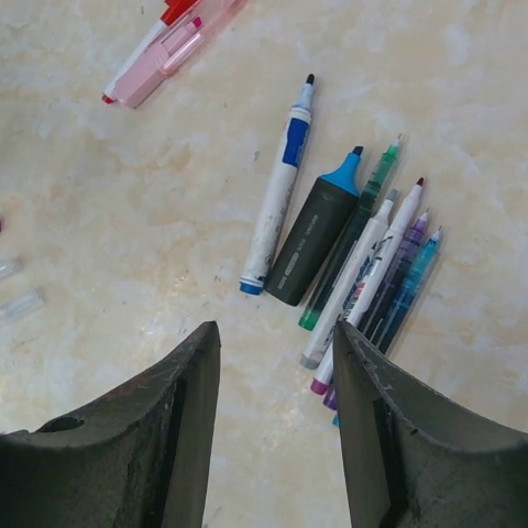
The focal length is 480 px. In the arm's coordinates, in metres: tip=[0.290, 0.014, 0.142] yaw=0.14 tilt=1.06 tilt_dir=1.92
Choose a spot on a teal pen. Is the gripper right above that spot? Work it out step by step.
Teal pen: at (420, 270)
Where the gripper would land: (359, 336)
Gap right in the picture ~ 0.035 m
Gap up in the picture ~ 0.035 m
Picture right, in the arm's axes = (cos(yaw), sin(yaw)) = (cos(0.14), sin(0.14)) = (0.990, 0.140)
Picture up, in the arm's axes = (-sin(yaw), cos(yaw)) = (-0.140, 0.990)
Move = gap right * picture right + gap up * picture up = 0.035 * (0.990, 0.140) + 0.035 * (-0.140, 0.990) = (0.030, 0.040) m
New position = tip + move = (0.290, 0.014) + (0.030, 0.040) = (0.320, 0.054) m
Length of the move = sqrt(0.030**2 + 0.040**2) = 0.050 m
Lined up (within 0.02 m)? 0.050 >= 0.02, so no
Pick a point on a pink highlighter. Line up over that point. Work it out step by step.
Pink highlighter: at (202, 21)
Where the gripper would land: (359, 336)
Gap right in the picture ~ -0.105 m
Gap up in the picture ~ 0.217 m
Picture right, in the arm's axes = (cos(yaw), sin(yaw)) = (cos(0.14), sin(0.14)) = (0.990, 0.140)
Picture up, in the arm's axes = (-sin(yaw), cos(yaw)) = (-0.140, 0.990)
Move = gap right * picture right + gap up * picture up = -0.105 * (0.990, 0.140) + 0.217 * (-0.140, 0.990) = (-0.134, 0.200) m
New position = tip + move = (0.290, 0.014) + (-0.134, 0.200) = (0.156, 0.214) m
Length of the move = sqrt((-0.134)**2 + 0.200**2) = 0.241 m
Lined up already (within 0.02 m)? 0.241 >= 0.02, so no
